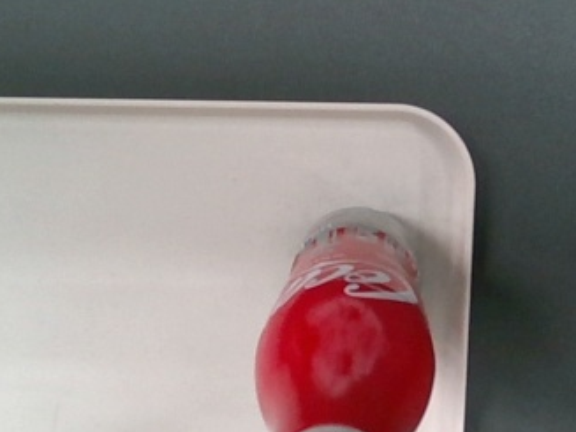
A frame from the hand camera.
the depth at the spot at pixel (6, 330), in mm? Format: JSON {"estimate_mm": 333}
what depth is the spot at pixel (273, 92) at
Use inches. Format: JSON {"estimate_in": 12.2}
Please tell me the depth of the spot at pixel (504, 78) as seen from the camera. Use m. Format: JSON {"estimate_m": 0.287}
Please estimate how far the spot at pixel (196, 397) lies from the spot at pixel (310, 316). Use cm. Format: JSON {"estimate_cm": 16.1}
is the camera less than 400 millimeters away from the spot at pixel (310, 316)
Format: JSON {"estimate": true}
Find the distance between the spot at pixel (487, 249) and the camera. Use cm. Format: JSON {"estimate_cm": 28.8}
